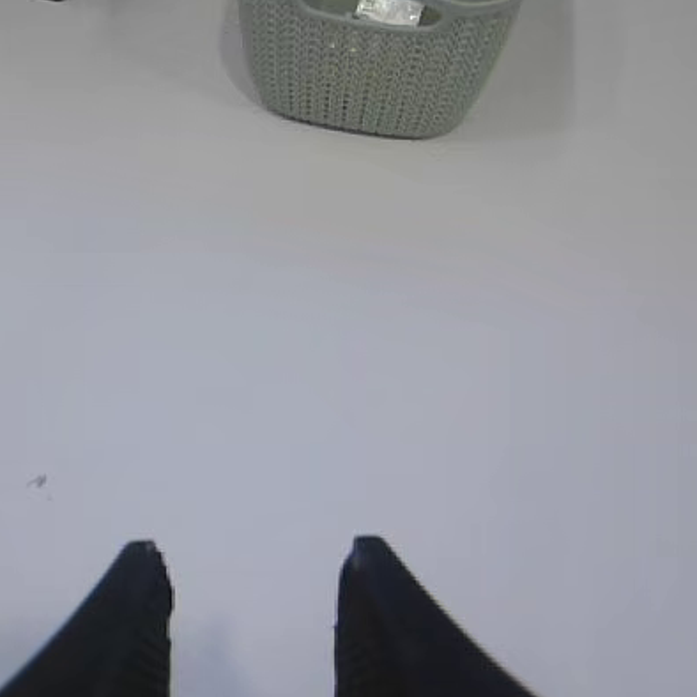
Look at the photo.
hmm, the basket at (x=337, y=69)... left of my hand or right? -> right
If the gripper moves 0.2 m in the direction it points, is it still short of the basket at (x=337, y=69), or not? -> Yes
